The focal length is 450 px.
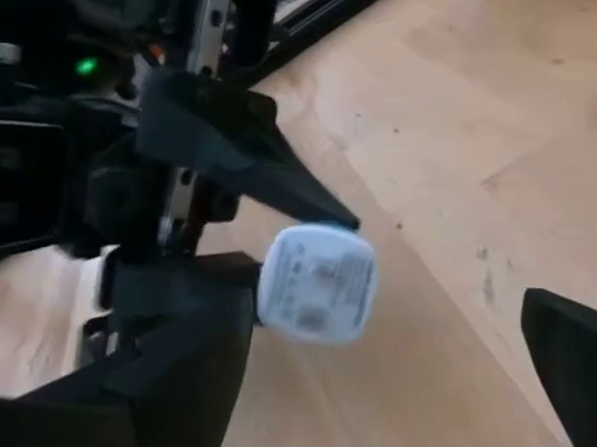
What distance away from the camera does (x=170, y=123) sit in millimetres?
150

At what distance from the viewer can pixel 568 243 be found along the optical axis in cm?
17.1

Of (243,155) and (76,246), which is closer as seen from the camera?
(243,155)

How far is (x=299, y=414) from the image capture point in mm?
188

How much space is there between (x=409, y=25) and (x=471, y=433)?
13.48 inches

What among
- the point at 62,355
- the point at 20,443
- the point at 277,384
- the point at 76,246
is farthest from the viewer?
the point at 62,355

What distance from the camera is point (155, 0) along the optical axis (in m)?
0.152

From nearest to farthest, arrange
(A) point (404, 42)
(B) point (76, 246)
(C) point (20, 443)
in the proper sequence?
(C) point (20, 443) → (B) point (76, 246) → (A) point (404, 42)

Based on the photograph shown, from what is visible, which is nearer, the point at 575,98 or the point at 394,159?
the point at 575,98

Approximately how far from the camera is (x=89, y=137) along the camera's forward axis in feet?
0.558

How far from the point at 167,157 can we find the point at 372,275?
0.080 m

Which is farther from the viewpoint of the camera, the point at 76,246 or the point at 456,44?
the point at 456,44

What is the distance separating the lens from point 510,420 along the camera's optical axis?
0.463 ft

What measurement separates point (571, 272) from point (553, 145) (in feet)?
0.250

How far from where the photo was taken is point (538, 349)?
0.310ft

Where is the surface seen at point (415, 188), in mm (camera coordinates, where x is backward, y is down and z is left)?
(-243, -19, -64)

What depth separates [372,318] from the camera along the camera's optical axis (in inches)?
7.90

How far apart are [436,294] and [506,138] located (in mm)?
100

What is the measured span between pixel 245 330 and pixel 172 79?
89 millimetres

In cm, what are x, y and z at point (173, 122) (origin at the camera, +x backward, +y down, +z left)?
(-15.0, -3.3, 4.0)

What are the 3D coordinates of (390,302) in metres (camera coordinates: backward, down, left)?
(-0.201, 0.036, -0.042)

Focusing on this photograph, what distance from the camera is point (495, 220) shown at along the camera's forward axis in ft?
0.652

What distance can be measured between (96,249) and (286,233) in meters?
0.101
